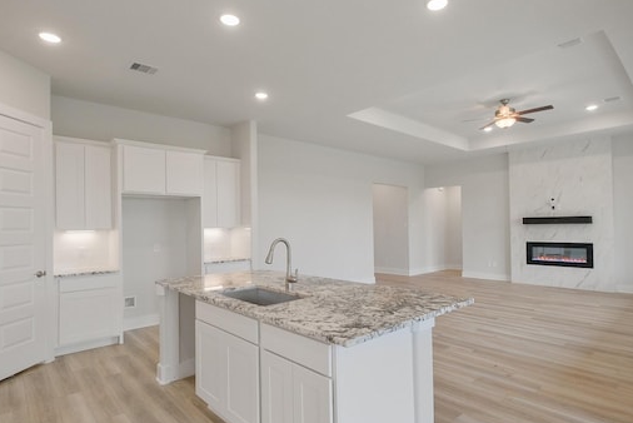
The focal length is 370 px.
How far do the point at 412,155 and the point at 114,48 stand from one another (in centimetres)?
639

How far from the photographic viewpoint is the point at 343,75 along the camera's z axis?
12.9 feet

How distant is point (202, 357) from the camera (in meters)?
2.63

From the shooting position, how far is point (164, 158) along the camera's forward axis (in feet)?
15.3

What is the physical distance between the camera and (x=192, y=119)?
17.6ft

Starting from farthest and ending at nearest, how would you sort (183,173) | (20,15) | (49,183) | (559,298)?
(559,298), (183,173), (49,183), (20,15)

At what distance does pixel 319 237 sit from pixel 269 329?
5.20 m

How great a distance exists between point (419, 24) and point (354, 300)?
7.24 feet

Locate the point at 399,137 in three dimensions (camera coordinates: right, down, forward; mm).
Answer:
(1487, -1317, 6576)

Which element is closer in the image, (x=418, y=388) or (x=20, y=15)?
(x=418, y=388)

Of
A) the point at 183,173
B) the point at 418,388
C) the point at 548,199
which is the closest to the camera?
the point at 418,388

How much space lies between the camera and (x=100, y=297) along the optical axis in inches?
163

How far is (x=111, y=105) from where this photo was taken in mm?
4739

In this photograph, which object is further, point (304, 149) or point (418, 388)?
point (304, 149)

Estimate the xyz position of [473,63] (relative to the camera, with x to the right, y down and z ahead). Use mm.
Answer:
(1527, -1434, 3594)

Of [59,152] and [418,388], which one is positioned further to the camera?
[59,152]

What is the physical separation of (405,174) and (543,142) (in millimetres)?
3031

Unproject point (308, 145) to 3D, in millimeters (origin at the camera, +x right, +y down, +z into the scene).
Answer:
(-147, -1238, 7046)

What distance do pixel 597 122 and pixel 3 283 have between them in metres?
8.32

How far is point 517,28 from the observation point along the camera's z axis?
117 inches

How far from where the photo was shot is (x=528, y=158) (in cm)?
768

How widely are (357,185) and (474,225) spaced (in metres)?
3.13

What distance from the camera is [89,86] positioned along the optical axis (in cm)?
412
